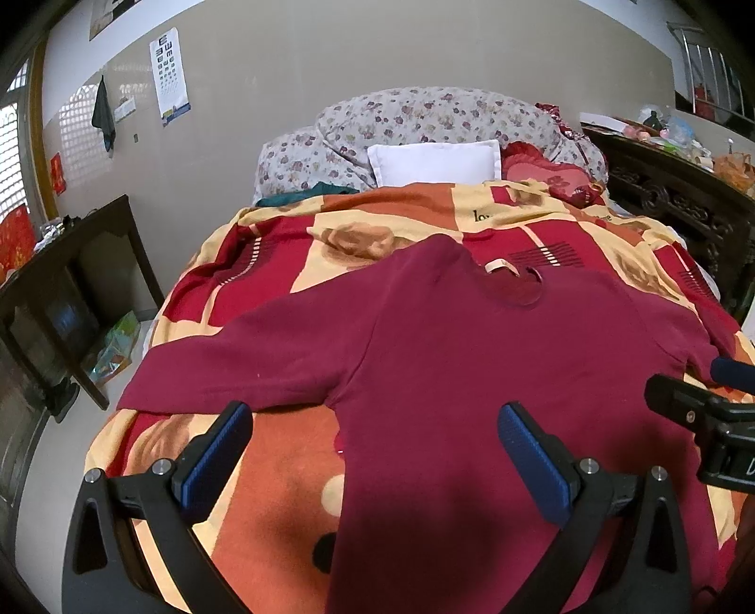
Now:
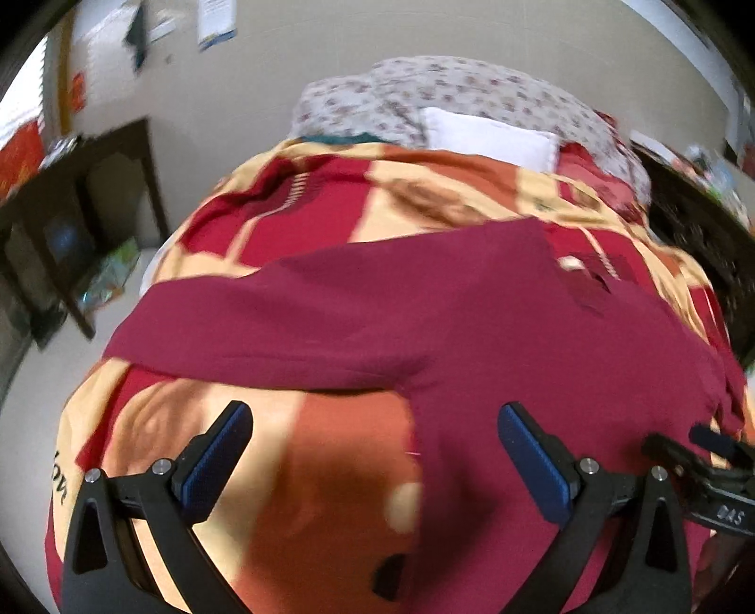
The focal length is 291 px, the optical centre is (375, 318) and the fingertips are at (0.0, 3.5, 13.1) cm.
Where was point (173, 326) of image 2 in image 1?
[166, 378]
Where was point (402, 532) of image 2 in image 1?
[335, 515]
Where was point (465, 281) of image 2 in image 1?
[376, 307]
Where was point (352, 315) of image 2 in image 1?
[289, 349]
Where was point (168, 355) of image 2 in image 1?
[163, 399]
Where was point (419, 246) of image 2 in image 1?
[339, 285]
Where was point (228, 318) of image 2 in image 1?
[204, 366]
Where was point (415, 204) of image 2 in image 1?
[344, 249]
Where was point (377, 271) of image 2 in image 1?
[306, 313]
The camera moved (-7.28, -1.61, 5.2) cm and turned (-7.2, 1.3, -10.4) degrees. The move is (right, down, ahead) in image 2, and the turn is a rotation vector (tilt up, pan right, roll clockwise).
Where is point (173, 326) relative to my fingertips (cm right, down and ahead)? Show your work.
Same point in image 1: (166, 378)
Lens distortion: too large to triangulate
Depth ≈ 21.2 cm
Right of the camera ≈ -17.9 cm
Down from the camera ≈ 0.7 cm
From the fingertips = (right, down, depth) - fingertips = (-17.9, 0.7, 21.2) - (0.0, 3.5, 13.1) = (-17.9, -2.8, 8.1) cm
Between the fingers? no
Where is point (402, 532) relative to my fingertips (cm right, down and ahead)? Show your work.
Same point in image 1: (335, 515)
Lens distortion: too large to triangulate
Depth ≈ 14.0 cm
Right of the camera ≈ 1.6 cm
Down from the camera ≈ 12.9 cm
From the fingertips = (right, down, depth) - fingertips = (1.6, 12.9, 14.0) - (0.0, 3.5, 13.1) = (1.6, 9.4, 0.9) cm
Between the fingers? no
